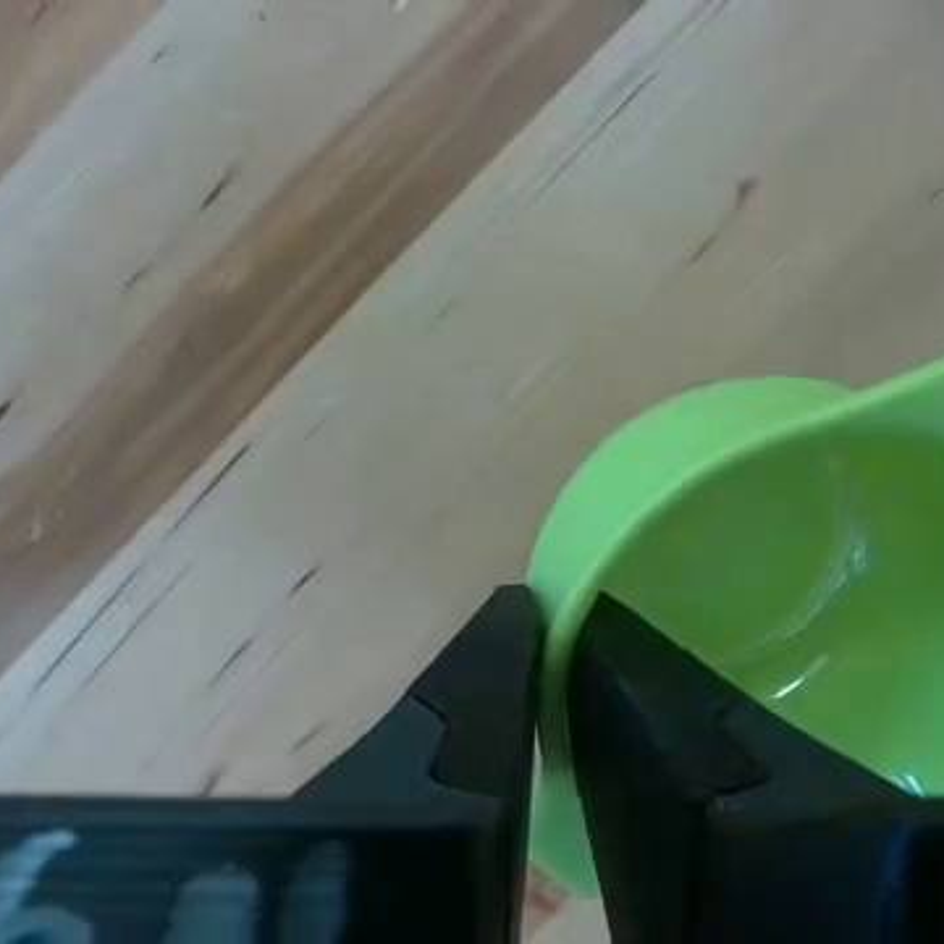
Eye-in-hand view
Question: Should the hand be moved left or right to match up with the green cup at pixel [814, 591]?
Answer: right

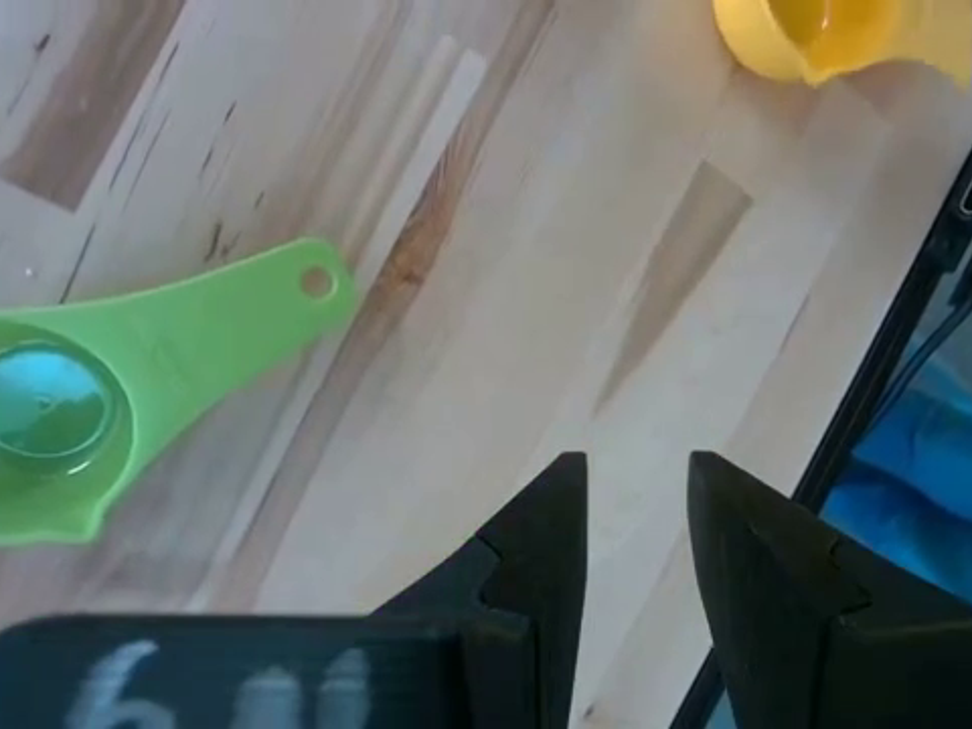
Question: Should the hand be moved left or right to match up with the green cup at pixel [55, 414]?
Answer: left

